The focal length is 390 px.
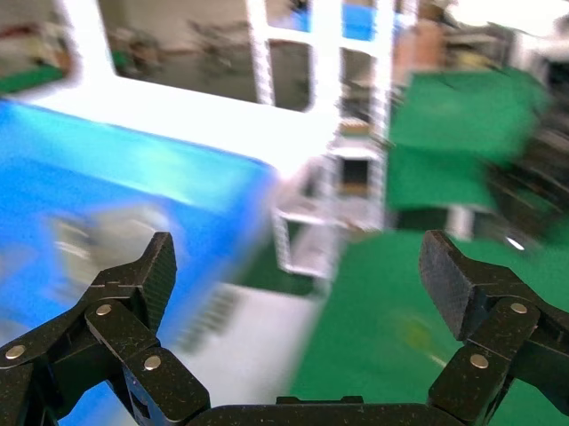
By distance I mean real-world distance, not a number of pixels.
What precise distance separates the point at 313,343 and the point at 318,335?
0.069ft

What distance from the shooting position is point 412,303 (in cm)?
67.9

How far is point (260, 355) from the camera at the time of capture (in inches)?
29.41

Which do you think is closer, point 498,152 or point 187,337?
point 187,337

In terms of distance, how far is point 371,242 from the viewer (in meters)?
0.842

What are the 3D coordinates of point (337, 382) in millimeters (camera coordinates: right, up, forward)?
(75, -243, 552)

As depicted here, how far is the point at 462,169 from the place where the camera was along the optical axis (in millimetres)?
1404

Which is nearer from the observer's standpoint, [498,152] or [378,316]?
[378,316]

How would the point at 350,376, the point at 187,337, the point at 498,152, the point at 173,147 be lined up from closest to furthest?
the point at 173,147, the point at 350,376, the point at 187,337, the point at 498,152

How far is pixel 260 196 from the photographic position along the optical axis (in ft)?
1.252

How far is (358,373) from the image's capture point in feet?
1.846

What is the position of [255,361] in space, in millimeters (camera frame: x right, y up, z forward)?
(-56, -285, 733)

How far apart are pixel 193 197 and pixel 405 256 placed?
515 millimetres

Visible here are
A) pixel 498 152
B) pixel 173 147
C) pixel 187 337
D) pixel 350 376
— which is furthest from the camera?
pixel 498 152

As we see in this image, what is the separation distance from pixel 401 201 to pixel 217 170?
3.965ft

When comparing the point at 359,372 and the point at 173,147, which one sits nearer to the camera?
the point at 173,147

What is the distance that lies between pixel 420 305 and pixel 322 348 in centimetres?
19.4

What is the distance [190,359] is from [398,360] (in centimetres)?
39.4

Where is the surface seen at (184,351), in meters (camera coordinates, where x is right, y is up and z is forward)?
(-0.200, -0.276, 0.760)

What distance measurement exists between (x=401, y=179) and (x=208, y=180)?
1172 millimetres

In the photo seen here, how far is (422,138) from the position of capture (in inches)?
58.24

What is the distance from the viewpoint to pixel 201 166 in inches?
16.42

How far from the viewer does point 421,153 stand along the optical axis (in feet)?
4.622
